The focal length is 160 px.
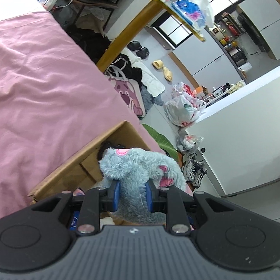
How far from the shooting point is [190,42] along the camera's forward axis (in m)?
1.906

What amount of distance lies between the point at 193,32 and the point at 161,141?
83.9cm

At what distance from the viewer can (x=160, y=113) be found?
4.411 ft

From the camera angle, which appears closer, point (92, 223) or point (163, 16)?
point (92, 223)

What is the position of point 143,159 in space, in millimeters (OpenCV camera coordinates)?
(3, 18, 146)

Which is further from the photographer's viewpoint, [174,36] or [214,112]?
[174,36]

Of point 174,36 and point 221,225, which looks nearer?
point 221,225

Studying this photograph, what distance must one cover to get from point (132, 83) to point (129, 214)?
1.049 metres

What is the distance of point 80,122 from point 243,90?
4.203ft

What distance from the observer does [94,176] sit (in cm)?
28.1

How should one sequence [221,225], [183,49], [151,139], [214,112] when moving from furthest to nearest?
[183,49], [214,112], [151,139], [221,225]

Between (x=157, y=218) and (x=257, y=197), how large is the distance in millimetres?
1580

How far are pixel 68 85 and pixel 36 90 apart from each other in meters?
0.079

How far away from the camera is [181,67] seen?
2.173 metres

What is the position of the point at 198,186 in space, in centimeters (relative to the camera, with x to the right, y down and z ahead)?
(48.1, 37.9, 120.9)

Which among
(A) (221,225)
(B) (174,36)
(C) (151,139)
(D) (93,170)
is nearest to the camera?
(A) (221,225)

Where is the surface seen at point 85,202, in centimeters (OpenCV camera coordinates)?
(-3.1, 3.5, 8.2)

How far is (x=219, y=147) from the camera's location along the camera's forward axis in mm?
1302

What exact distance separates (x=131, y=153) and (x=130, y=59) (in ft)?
4.655

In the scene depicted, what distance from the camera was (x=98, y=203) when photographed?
8.1 cm

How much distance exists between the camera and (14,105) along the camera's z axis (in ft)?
0.741

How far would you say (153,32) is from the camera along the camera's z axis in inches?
89.27

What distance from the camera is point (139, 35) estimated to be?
6.116 feet
